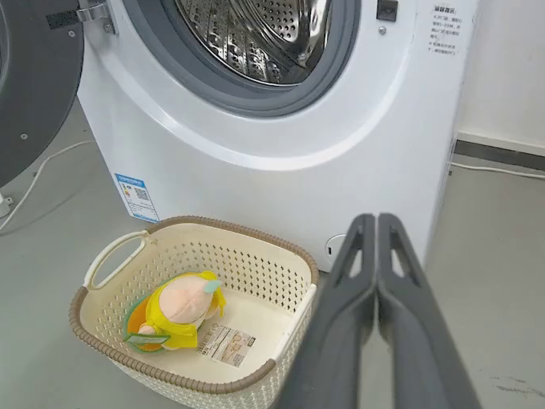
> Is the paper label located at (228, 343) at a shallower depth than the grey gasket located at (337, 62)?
no
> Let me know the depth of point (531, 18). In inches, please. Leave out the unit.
29
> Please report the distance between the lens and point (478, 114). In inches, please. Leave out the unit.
36
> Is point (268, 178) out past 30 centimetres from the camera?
yes
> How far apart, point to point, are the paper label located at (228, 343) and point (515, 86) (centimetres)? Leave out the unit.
82
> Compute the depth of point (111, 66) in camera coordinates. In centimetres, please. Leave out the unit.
65
